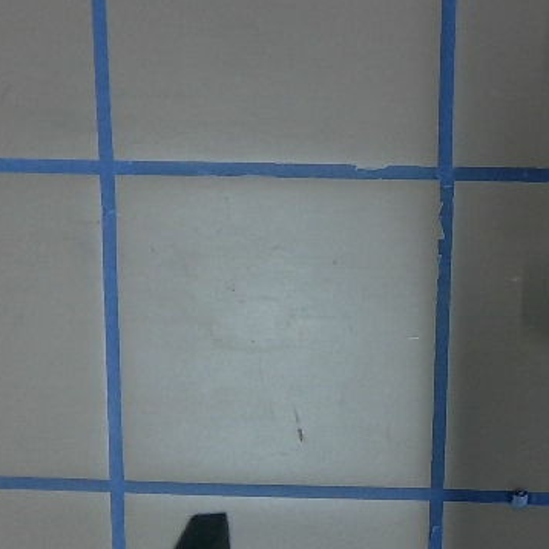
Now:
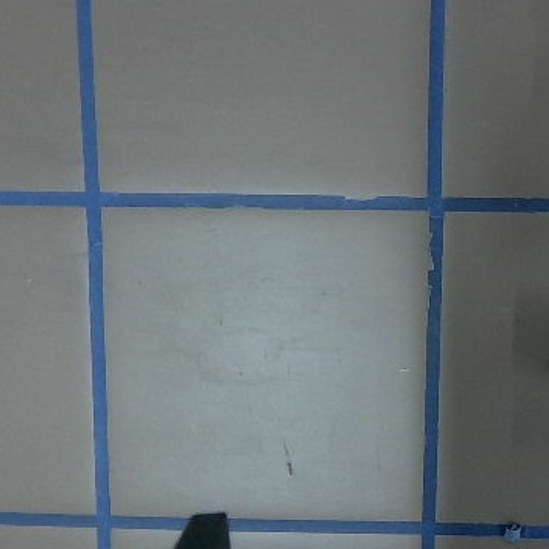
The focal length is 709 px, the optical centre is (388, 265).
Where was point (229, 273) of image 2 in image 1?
[241, 241]
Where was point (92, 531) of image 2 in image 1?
[105, 495]
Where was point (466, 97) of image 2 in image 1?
[478, 66]
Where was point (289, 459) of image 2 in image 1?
[299, 425]
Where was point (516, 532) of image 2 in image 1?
[522, 499]
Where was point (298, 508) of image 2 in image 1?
[308, 474]
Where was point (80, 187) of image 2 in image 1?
[94, 155]
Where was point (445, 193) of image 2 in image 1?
[456, 163]
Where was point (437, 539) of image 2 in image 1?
[445, 505]
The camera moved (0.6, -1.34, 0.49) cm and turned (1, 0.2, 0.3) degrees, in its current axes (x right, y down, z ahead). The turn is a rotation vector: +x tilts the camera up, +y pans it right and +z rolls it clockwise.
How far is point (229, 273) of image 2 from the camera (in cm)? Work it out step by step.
In image 1: (241, 241)
Lens distortion: small
Corrected for the turn = (241, 241) rotated by (-1, -0.2, -0.3) degrees = (238, 254)
Parallax in y = 254 - 273 = -19 px
Pixels from centre = 254 - 265 = -11 px
Depth = (focal length · move down - pixels from centre · move ahead) / parallax = (709 · (-1.34) - (-11) · 0.49) / (-19) = (-950.06 - (-5.39)) / (-19) = -944.67 / (-19) = 49.7 cm
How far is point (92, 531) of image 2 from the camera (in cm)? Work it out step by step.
In image 1: (105, 495)
Lens distortion: small
Corrected for the turn = (105, 495) rotated by (-1, -0.2, -0.3) degrees = (102, 511)
Parallax in y = 511 - 531 = -20 px
Pixels from centre = 511 - 265 = 246 px
Depth = (focal length · move down - pixels from centre · move ahead) / parallax = (709 · (-1.34) - 246 · 0.49) / (-20) = (-950.06 - 120.54) / (-20) = -1070.6 / (-20) = 53.5 cm
